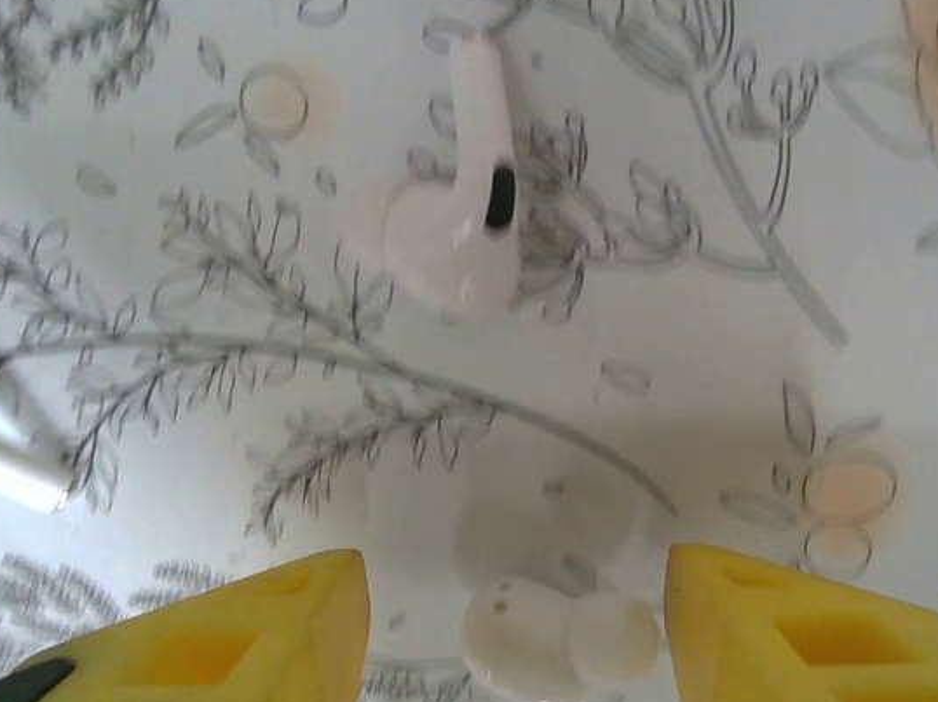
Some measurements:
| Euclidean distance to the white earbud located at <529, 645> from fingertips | 0.01 m |
